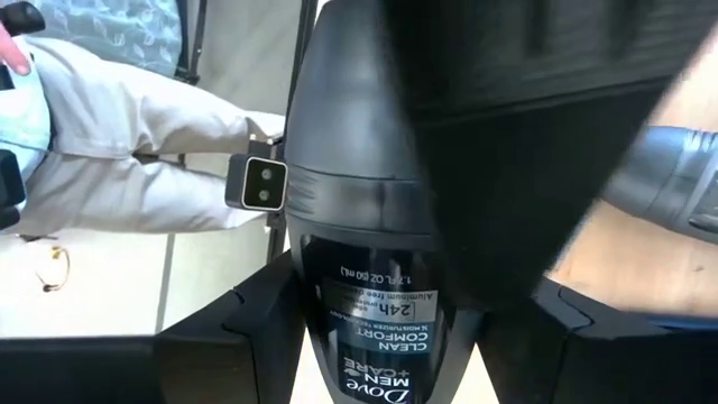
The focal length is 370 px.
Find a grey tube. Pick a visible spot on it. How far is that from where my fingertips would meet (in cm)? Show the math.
Where the fingertips would meet: pixel (393, 264), depth ≈ 10.9 cm
Grey tube: pixel (662, 189), depth ≈ 15.9 cm
Ahead = object depth - fingertip depth = 15.9 - 10.9 = 5.0 cm
Right of the fingertips ≈ 12.3 cm
Down from the fingertips ≈ -2.4 cm
Straight-line distance = √(ahead² + right² + down²) = √(5.0² + 12.3² + (-2.4)²) = 13.5 cm
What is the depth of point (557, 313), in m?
0.064
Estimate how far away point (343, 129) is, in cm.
6.2
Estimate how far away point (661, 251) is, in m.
0.186
